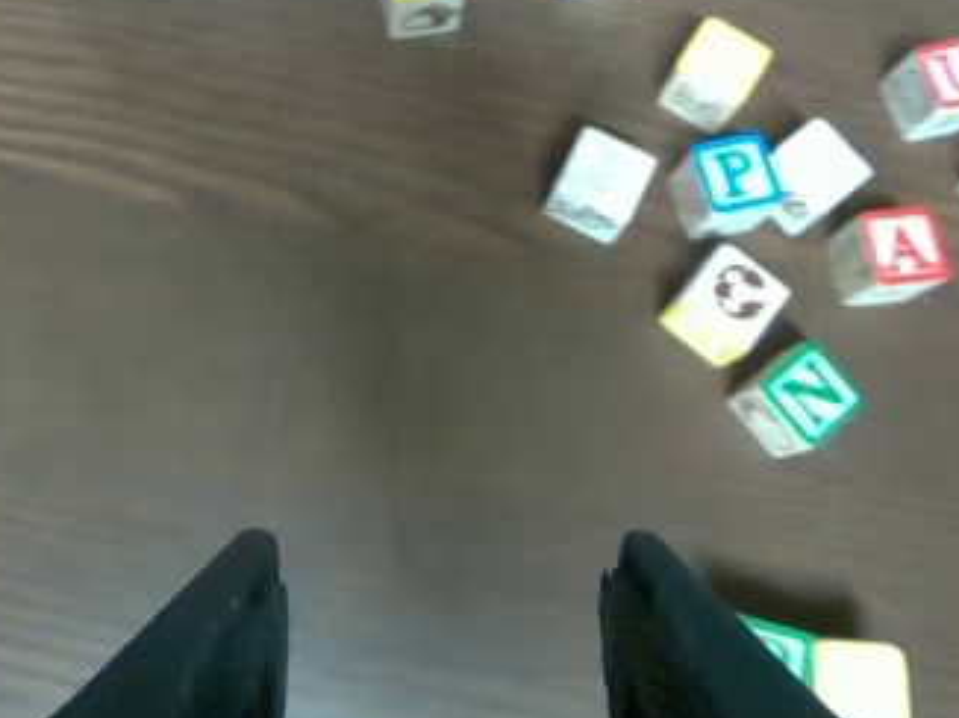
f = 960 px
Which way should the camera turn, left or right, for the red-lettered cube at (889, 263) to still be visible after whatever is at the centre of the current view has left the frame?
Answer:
Right.
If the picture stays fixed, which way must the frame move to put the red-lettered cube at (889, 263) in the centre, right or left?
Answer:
Right.
